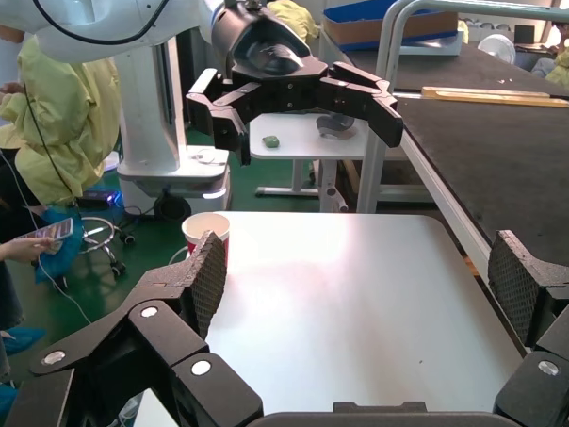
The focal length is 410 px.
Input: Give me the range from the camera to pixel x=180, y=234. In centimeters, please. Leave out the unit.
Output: 230.9
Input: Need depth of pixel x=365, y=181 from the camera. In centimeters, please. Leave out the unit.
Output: 127.6
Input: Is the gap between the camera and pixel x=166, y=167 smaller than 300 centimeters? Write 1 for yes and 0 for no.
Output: 1
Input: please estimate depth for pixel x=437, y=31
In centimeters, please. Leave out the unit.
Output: 172.6
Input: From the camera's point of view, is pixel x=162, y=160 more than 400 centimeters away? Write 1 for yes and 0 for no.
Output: 0
